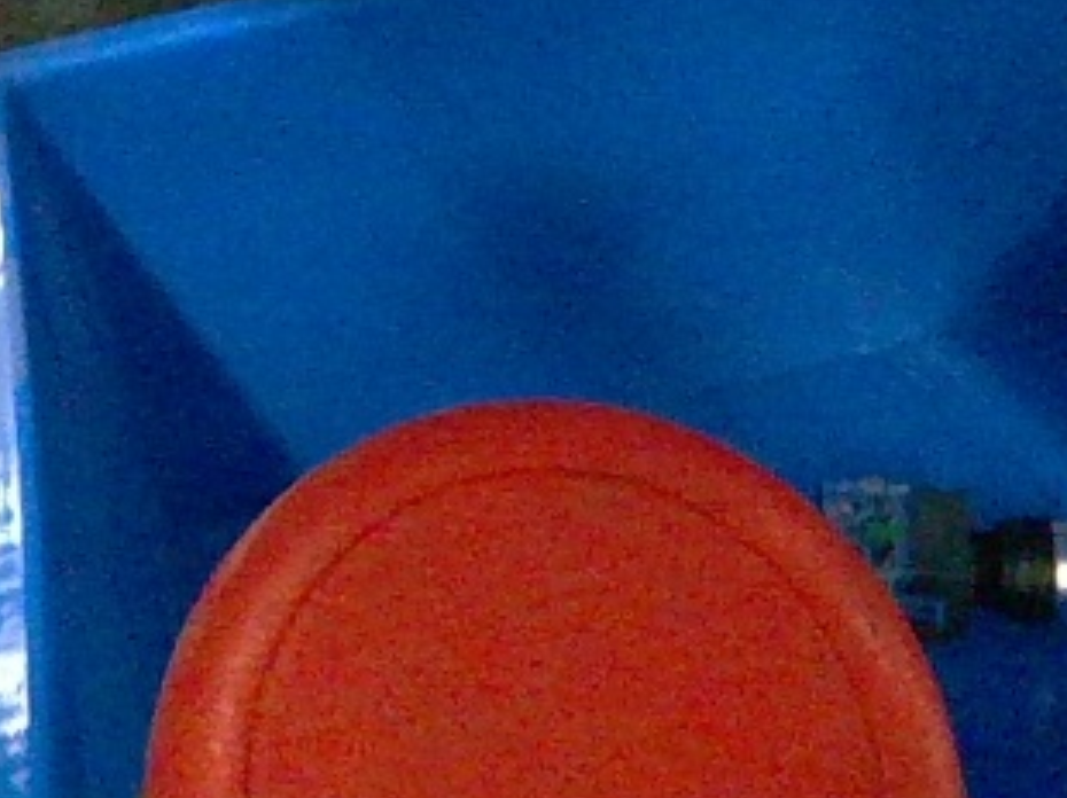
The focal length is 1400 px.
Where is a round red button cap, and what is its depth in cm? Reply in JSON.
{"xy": [555, 789], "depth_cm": 6.4}
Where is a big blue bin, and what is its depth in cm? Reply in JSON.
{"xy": [1006, 177], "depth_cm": 44.6}
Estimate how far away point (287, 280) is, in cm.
40.1
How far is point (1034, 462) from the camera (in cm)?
42.5
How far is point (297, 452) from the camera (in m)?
0.435
